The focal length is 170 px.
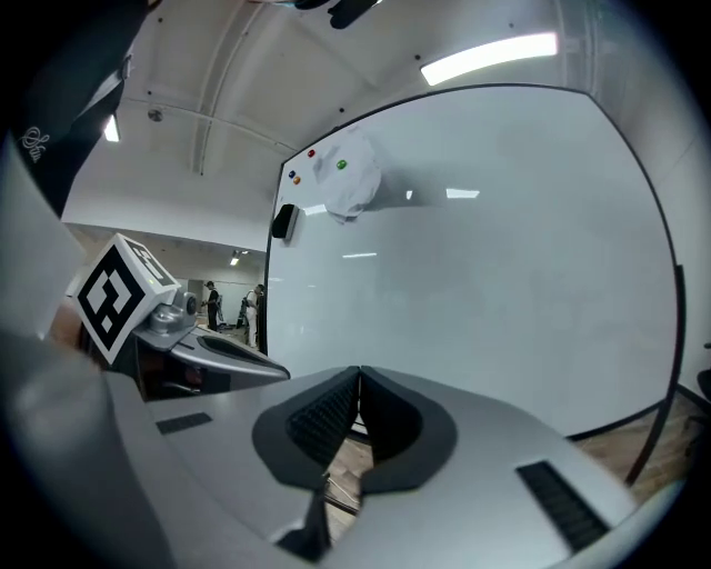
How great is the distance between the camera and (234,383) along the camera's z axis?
3.92 inches

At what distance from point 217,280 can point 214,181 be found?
2.64 meters

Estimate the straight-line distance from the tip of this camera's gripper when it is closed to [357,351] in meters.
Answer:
0.27

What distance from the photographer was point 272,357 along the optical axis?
498 mm

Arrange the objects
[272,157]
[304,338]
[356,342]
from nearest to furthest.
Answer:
[356,342], [304,338], [272,157]

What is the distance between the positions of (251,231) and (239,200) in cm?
60.0

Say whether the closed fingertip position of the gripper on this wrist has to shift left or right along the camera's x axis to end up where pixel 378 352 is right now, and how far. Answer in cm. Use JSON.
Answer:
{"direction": "right", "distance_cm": 4.8}

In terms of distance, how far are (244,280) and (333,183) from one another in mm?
4890

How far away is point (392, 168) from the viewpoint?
0.36 meters

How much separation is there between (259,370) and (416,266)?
11.58 inches

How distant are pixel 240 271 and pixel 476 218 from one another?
5184 mm

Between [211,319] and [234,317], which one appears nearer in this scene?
[211,319]

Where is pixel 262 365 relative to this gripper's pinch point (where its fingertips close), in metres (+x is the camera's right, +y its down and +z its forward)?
(-0.082, 0.023, 0.029)

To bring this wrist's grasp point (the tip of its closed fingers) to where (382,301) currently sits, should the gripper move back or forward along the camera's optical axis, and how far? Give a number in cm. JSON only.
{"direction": "forward", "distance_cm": 23.1}

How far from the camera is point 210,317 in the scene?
3.27m

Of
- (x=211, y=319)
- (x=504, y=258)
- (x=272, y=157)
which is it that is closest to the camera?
(x=504, y=258)

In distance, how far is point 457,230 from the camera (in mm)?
280

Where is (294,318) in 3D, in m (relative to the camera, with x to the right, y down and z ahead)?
(-0.182, 0.099, 0.459)

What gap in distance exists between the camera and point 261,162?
2.02m

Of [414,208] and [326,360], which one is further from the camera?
[326,360]

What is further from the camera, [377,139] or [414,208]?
[377,139]

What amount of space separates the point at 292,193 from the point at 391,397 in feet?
2.11

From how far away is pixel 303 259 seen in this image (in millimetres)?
463

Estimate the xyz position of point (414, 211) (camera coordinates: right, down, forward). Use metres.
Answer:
(0.118, -0.151, 0.323)

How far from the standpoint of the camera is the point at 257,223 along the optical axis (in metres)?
2.66

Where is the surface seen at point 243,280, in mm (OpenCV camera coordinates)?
(-3208, -98, 4160)

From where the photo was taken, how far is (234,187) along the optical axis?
7.449 feet
